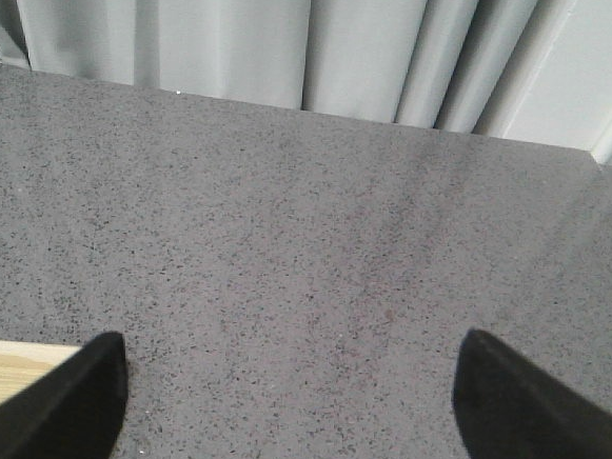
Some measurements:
**Checking: how far is the spot at <14, 290> from my camera right now? Answer in mm. Reply in plain English.**
The depth is 357 mm.

**Checking: how far is the spot at <513, 2> from my camera right now? Answer in mm. Reply in plain English.**
The depth is 517 mm.

**Checking: how far is the spot at <115, 98> from my camera right now? Answer in mm. Reply in plain English.**
The depth is 545 mm.

**Checking: how far is the spot at <519, 31> from my camera right now? Answer in mm. Reply in plain English.**
The depth is 541 mm.

**Checking: how far is the spot at <578, 148> from my camera right now? Answer in mm. Reply in plain English.**
The depth is 631 mm.

**Checking: how far is the spot at <361, 70> from my camera right now? Answer in mm. Reply in plain English.**
The depth is 566 mm.

